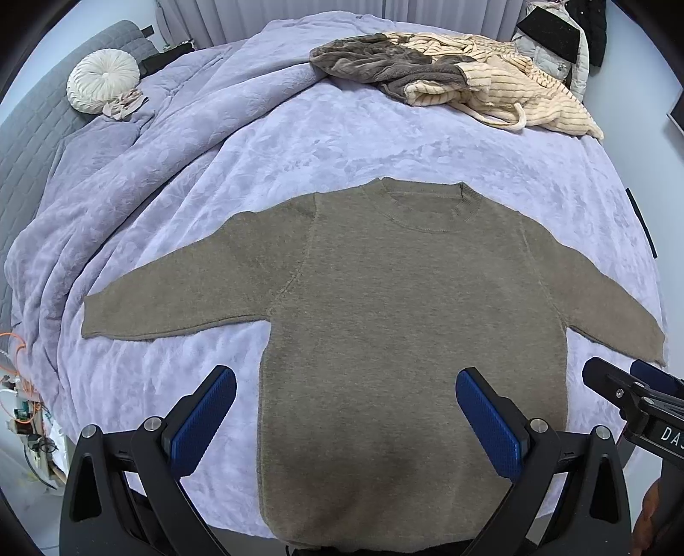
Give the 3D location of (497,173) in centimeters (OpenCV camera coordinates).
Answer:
(27.1, -20.8, 37.6)

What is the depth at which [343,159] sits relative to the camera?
0.401 m

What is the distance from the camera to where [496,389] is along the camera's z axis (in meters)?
0.264

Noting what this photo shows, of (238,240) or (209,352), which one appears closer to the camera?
(209,352)

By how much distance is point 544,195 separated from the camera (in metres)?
0.364

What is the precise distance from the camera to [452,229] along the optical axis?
35.0cm

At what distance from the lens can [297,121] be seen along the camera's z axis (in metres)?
0.446

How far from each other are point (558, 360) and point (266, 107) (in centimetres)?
72.2

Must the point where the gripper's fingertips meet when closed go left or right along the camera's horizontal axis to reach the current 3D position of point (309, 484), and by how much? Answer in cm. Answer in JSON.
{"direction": "left", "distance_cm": 3.9}

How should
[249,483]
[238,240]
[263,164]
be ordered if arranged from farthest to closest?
[263,164] → [238,240] → [249,483]

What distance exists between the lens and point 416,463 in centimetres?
24.1

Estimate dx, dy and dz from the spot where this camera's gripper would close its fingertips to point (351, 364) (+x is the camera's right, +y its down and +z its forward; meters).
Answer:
(0.008, 0.048, 0.162)

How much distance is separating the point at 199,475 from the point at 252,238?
0.344 m

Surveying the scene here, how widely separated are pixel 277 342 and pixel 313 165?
0.285 meters

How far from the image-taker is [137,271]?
0.347 meters

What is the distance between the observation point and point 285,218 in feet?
1.203

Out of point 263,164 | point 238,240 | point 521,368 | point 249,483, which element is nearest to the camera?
point 249,483

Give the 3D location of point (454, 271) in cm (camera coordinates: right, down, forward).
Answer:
(14.6, -2.7, 32.9)

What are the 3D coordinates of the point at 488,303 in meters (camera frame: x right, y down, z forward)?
(0.189, 0.016, 0.309)

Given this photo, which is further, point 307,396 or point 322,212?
point 322,212

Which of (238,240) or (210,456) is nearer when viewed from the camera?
(210,456)

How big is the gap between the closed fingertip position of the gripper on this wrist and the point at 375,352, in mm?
173

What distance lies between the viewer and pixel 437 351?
290mm

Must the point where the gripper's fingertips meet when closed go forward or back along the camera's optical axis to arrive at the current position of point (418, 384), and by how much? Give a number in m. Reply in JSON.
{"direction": "forward", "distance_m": 0.146}

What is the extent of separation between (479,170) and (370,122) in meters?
0.225

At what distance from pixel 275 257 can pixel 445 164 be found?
0.315 meters

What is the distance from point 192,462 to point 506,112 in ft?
2.477
